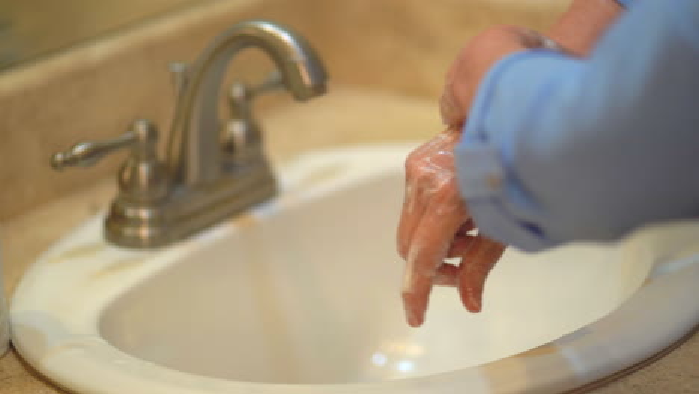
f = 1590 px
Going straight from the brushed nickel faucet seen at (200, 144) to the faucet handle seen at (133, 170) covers 0.2 feet.
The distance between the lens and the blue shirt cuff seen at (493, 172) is 2.9 feet.
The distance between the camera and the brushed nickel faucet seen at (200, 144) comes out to 4.2 feet.
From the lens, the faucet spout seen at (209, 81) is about 4.1 feet away.
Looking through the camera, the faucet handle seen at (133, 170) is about 4.0 feet away.
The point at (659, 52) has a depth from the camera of 2.7 feet.
